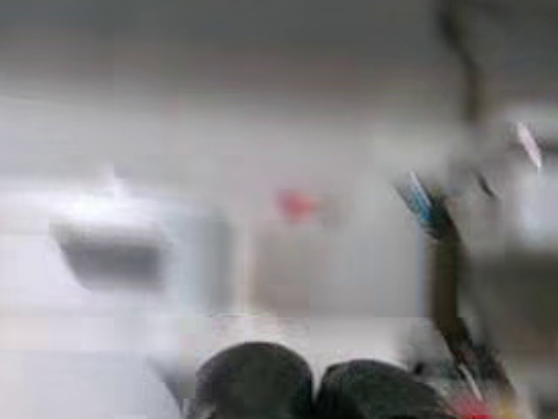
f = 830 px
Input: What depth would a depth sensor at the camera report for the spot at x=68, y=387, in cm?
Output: around 45.4 cm
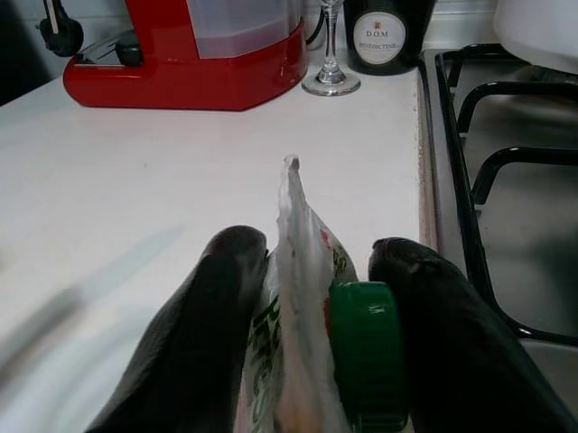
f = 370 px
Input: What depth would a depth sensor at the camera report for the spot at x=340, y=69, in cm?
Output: around 39.8 cm
